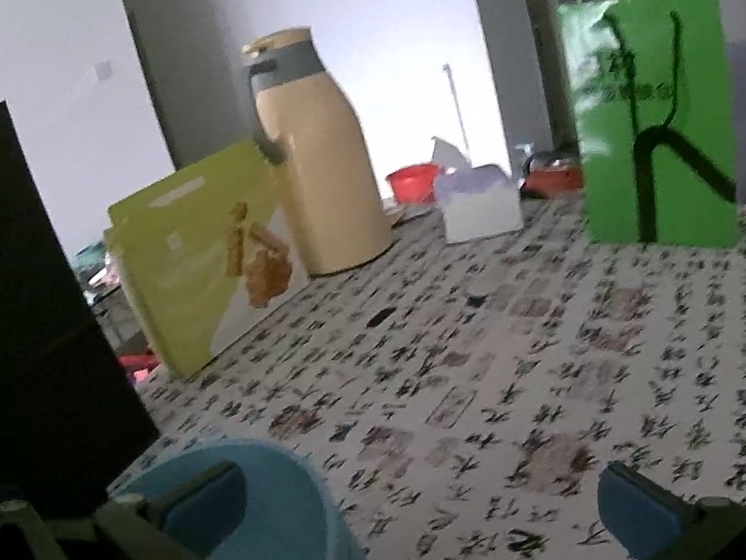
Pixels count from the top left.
### Which of the two, the green bag at column 646, row 59 or the tissue box at column 477, row 200, is wider in reality?
(A) the tissue box (B) the green bag
(B) the green bag

### In the wrist camera image, does the beige thermos jug need to be moved right or left to be at the green bag at column 646, row 59?
(A) right (B) left
(A) right

### Select up or down. In the frame, which way is the green bag at column 646, row 59 from the tissue box at column 477, row 200?
(A) up (B) down
(A) up

### Which side of the tissue box at column 477, row 200 is the green bag at column 646, row 59 on in the image, left or right?
(A) left (B) right
(B) right

